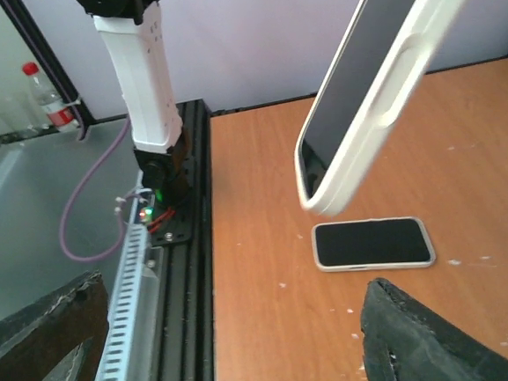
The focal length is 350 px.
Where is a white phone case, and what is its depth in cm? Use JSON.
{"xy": [382, 266], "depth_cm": 45.1}
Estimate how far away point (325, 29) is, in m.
0.73
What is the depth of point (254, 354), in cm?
41.8
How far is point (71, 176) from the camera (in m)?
0.73
